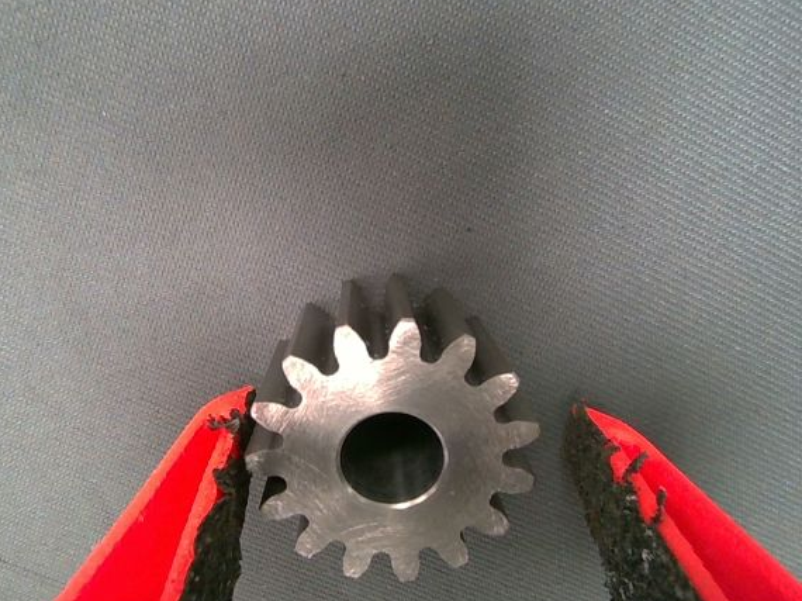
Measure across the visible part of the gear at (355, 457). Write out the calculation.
Real span ~ 4.1 cm
Endpoints: (274, 519), (497, 349)
Apparent span = sqrt((497 - 274)**2 + (519 - 349)**2) = 280 px
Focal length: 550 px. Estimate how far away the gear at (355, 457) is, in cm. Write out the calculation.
Depth = focal length * real span / apparent span = 550 * 4.1 / 280 = 8.1 cm
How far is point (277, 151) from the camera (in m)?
0.090
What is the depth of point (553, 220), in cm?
9.3
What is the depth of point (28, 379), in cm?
10.1
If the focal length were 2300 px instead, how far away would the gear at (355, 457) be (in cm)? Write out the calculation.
Depth = focal length * real span / apparent span = 2300 * 4.1 / 280 = 33.7 cm
